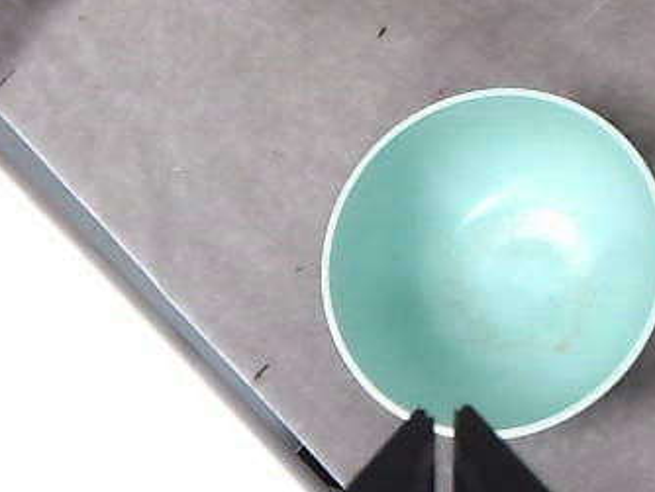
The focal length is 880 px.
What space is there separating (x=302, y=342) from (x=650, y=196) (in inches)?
6.25

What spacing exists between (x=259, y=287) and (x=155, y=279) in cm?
5.3

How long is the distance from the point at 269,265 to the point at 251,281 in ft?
0.034

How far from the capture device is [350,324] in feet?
1.037

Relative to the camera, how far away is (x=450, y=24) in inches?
15.05

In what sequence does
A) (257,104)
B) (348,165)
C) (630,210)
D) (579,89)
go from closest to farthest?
(630,210), (579,89), (348,165), (257,104)

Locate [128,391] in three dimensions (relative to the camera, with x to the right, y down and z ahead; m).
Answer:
(-0.086, 0.063, 0.404)

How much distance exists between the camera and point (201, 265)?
0.406 meters

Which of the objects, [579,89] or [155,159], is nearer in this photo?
[579,89]

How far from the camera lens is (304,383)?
14.58 inches

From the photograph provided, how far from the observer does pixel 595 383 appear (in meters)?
0.282

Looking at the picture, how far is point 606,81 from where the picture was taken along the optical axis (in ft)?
1.131

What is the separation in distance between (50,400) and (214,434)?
8.7cm

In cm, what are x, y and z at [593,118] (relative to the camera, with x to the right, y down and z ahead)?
(9.2, -4.4, 29.7)

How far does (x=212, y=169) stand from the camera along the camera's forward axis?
1.367 ft

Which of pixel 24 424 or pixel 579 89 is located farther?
pixel 24 424

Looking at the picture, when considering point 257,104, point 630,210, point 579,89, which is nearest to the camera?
point 630,210

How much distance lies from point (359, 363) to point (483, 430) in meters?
0.198

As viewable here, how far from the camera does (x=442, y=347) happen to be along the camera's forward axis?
0.338m

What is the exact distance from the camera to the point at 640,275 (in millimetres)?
298

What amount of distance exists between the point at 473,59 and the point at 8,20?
26.5 cm

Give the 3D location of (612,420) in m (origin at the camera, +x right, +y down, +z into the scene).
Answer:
(0.104, 0.064, 0.314)

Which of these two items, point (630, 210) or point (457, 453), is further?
point (630, 210)
